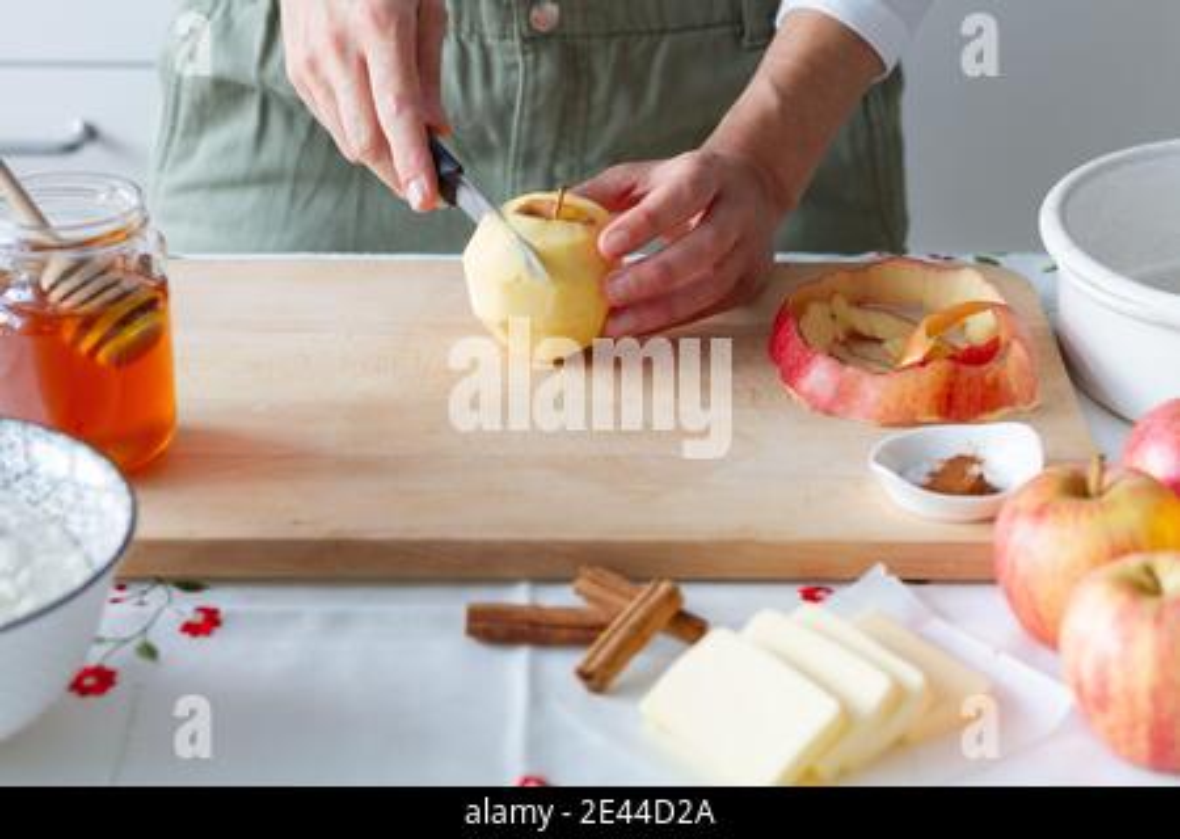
What's the depth to the cinnamon stick located at (533,625)?

I'd say 1.28 metres.

Please tell me whether the small white bowl located at (945,444) or the butter slice located at (743,711) is farther from the camera.

The small white bowl lies farther out.

Depth to the point at (344,570), please.

1.34 metres, roughly.

depth of the kitchen knife

About 1.49 metres from the camera.

How far is the point at (811,567) from me, looking through this camera?

I'd say 1.34 metres.

Measure the straight-line distance from the butter slice located at (743,711) to the small white bowl located at (945,444).

Just about 0.25 metres.

How much distance separates the camera from the point at (711,397)?

Maybe 1.48 metres.

What is the direct line distance between the cinnamon stick located at (533,625) and the kitchen knife located at (475,203)?

0.29 metres or so.

